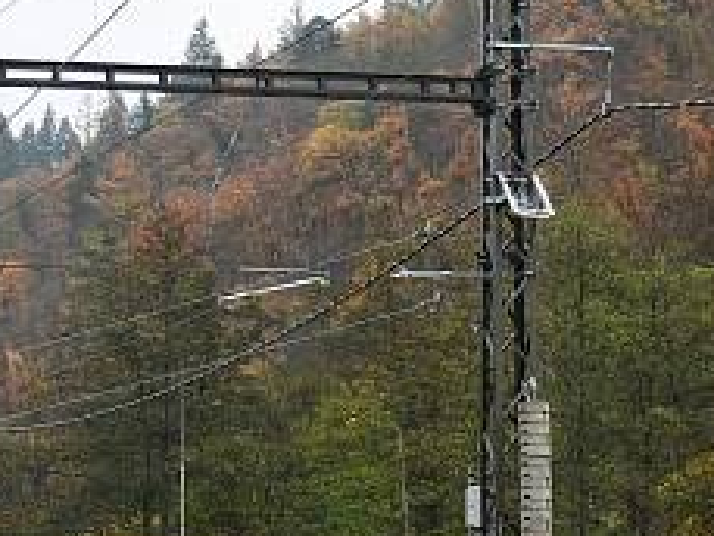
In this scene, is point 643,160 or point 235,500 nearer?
point 235,500

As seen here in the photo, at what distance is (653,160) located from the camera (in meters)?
75.5

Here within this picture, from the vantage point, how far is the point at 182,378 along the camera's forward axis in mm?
60557

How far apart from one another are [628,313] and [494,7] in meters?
20.5

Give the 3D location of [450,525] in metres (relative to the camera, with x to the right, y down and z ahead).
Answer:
(2.19, 6.02, 55.59)

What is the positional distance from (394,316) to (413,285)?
565 cm

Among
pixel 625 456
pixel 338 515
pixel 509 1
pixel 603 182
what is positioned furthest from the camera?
pixel 603 182

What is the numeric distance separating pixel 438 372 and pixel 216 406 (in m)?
8.31

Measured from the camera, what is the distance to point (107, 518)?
6465 cm

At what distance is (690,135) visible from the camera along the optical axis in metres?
76.6

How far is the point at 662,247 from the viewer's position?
50.2 m

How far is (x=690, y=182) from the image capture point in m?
61.5

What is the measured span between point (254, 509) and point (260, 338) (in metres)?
5.24

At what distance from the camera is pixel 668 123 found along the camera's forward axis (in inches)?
3188

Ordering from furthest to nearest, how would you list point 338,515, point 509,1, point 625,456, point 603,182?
1. point 603,182
2. point 338,515
3. point 625,456
4. point 509,1

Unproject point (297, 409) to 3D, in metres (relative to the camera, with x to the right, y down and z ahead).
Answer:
(-1.68, 4.04, 67.50)

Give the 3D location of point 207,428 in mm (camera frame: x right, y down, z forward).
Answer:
(-4003, 4304, 63417)

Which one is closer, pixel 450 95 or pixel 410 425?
pixel 450 95

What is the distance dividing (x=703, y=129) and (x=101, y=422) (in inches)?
901

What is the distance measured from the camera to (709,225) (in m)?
48.1

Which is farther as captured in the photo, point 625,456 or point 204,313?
point 204,313

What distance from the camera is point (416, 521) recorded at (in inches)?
2228

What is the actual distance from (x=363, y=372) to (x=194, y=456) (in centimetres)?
500
